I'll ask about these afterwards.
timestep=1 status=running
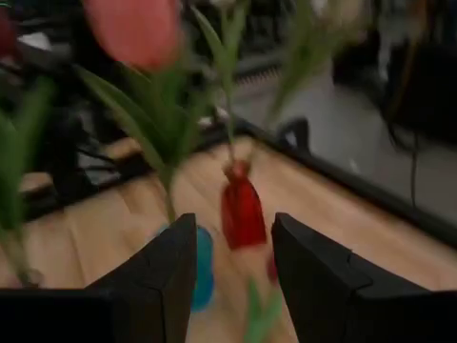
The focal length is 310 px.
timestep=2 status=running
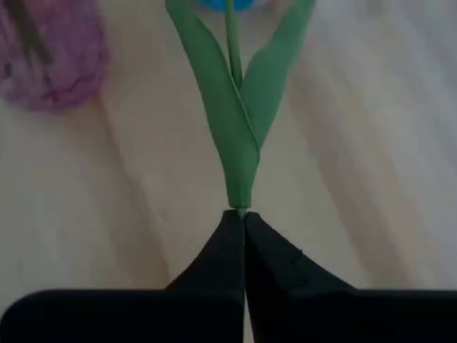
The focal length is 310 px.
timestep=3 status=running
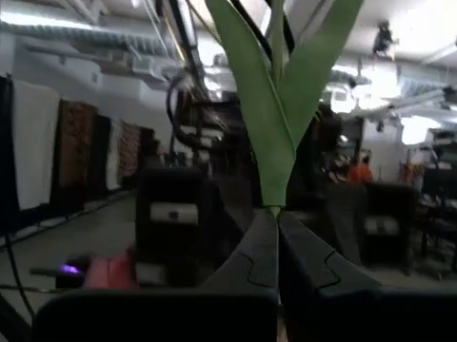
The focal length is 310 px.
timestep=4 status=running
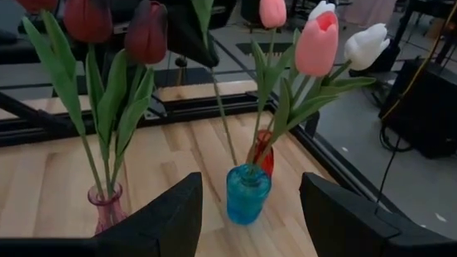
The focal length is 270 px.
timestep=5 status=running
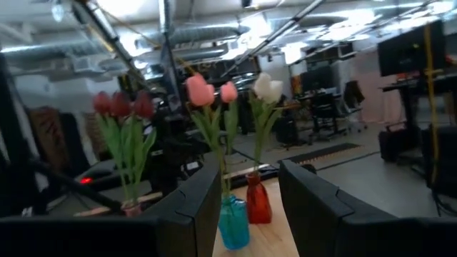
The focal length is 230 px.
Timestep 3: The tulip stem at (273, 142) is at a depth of 119 mm.
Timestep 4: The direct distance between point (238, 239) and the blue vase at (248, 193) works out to 81 mm.
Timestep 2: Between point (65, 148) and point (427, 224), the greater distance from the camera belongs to point (427, 224).
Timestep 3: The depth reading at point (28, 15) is 4024 mm.
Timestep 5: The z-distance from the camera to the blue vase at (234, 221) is 440 mm.
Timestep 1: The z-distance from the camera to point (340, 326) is 63 mm.
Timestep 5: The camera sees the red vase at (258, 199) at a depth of 521 mm.
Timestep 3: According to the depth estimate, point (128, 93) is 5158 mm from the camera.
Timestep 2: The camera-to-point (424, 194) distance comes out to 210 mm.
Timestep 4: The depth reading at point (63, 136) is 554 mm.
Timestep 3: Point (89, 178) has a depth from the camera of 4534 mm.
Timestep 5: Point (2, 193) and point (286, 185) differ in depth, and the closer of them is point (286, 185).
